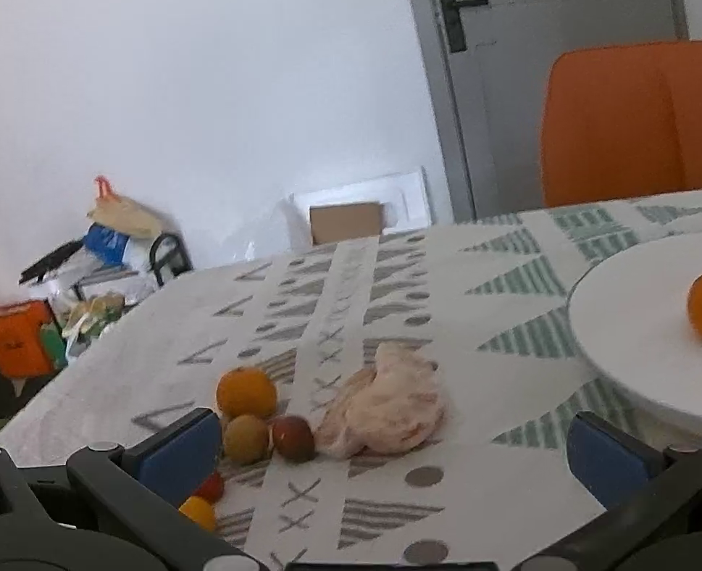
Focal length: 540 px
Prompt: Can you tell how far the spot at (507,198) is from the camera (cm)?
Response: 171.1 centimetres.

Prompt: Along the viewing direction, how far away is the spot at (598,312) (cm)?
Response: 28.5 centimetres.

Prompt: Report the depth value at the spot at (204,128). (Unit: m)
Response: 1.804 metres.

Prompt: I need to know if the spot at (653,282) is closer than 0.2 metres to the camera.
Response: No.

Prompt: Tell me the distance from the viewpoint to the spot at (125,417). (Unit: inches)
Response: 14.2 inches.

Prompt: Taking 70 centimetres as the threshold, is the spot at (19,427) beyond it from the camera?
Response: No.

